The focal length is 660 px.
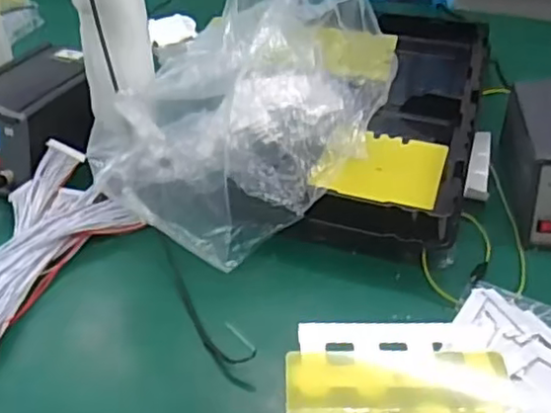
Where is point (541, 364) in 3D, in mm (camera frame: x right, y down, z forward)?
(230, 135, 578)

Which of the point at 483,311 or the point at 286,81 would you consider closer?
the point at 483,311

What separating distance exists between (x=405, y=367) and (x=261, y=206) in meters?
0.254

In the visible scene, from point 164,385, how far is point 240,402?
4.21 inches

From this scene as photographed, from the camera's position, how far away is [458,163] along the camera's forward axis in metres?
0.682

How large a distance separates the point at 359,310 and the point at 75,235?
29.7 centimetres

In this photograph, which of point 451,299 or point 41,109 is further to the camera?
point 41,109

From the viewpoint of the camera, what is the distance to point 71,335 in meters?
0.670

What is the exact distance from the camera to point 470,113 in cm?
75.5

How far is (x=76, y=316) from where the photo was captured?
0.679 meters

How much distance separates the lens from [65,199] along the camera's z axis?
0.721m

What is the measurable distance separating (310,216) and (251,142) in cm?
9.5

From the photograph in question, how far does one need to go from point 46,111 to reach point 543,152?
530 millimetres

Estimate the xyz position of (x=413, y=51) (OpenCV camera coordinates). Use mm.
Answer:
(202, -227, 954)

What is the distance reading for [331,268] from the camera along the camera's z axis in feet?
2.186

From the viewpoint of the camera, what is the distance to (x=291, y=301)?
63.5 centimetres

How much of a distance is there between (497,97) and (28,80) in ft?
1.902

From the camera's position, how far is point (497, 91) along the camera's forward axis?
84.4 cm

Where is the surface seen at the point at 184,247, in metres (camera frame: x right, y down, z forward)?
(-0.087, 0.039, 0.645)

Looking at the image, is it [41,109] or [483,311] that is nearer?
[483,311]

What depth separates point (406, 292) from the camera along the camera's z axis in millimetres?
644
